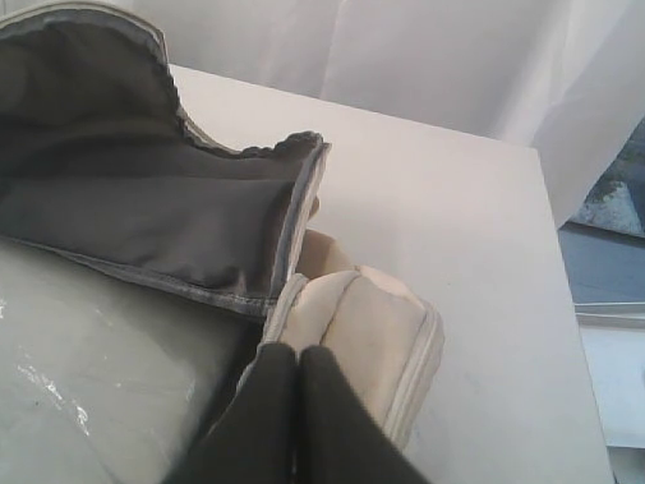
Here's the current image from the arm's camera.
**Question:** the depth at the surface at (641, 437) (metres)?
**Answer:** 1.284 m.

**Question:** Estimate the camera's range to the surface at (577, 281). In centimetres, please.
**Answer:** 161.7 cm.

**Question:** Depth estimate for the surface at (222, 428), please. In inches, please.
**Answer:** 3.4 in.

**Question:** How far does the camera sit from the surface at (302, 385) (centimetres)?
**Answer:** 10.0 cm.

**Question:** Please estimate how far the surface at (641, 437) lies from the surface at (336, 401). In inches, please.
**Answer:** 54.7 in.

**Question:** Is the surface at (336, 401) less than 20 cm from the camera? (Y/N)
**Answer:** Y.

